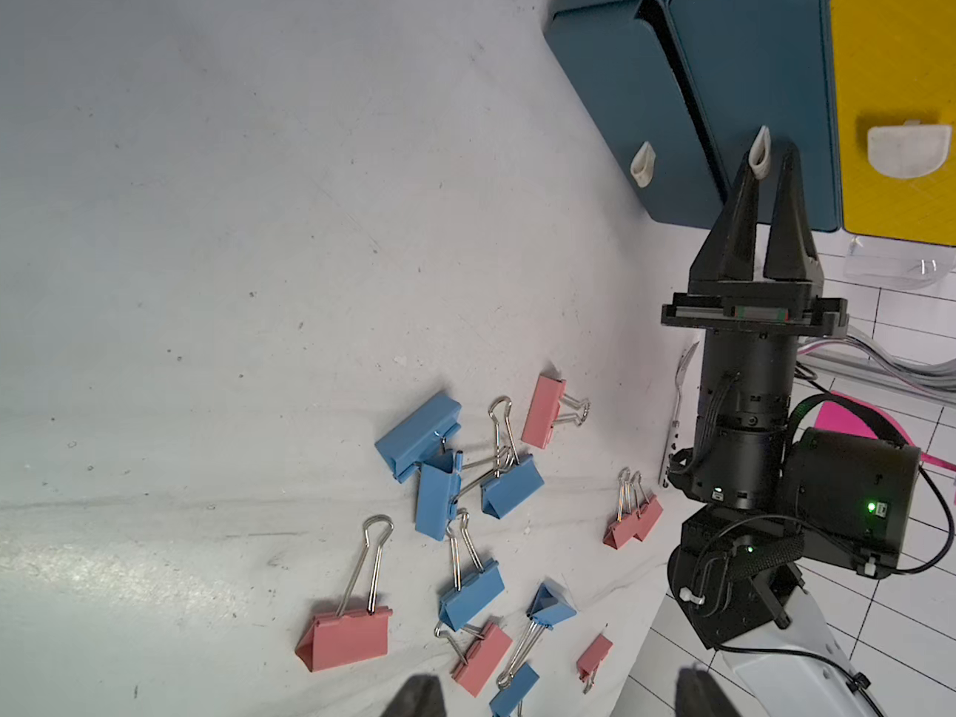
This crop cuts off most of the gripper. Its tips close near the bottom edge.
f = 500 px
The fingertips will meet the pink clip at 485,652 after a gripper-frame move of 5.1 cm to the left, 27.2 cm down and 22.5 cm forward.
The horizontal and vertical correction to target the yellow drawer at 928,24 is 15.8 cm to the right and 12.9 cm up.
